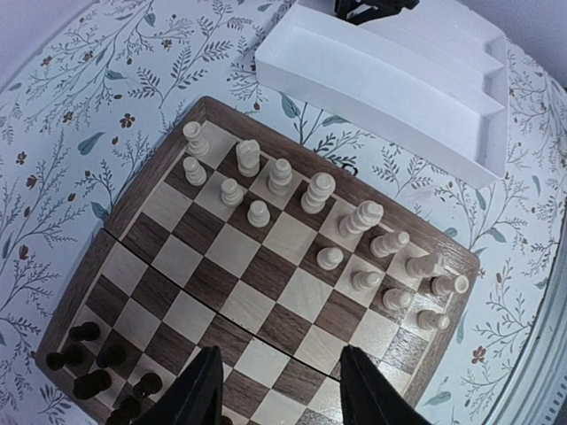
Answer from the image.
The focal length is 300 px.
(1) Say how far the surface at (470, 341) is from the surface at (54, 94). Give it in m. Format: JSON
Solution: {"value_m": 0.519}
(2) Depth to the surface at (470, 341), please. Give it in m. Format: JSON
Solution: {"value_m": 0.227}
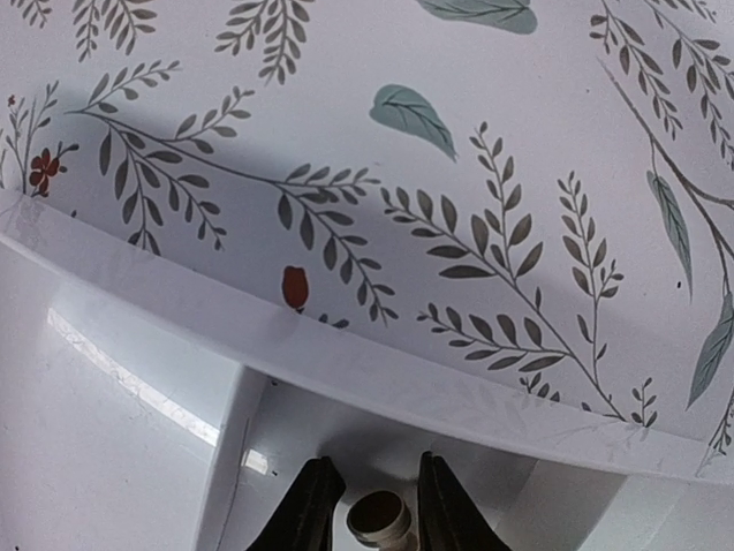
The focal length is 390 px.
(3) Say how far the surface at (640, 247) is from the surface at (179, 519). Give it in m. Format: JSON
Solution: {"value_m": 0.158}
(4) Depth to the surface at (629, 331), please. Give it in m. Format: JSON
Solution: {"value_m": 0.092}
